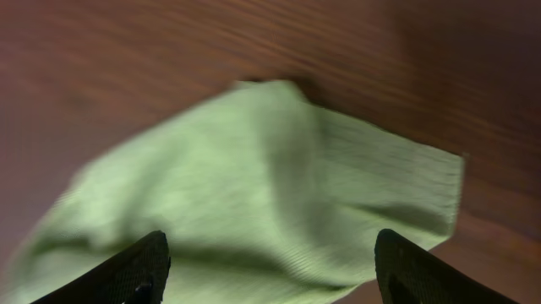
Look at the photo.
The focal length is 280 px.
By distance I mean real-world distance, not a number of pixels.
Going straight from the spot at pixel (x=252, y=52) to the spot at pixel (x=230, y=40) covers 0.019 m.
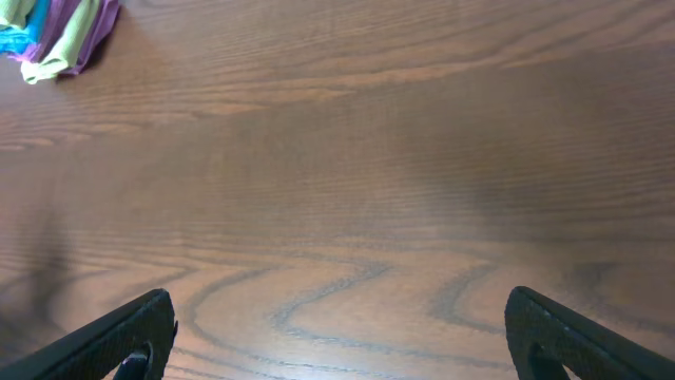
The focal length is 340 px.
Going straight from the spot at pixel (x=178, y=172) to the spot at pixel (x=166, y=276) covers 0.117 m.
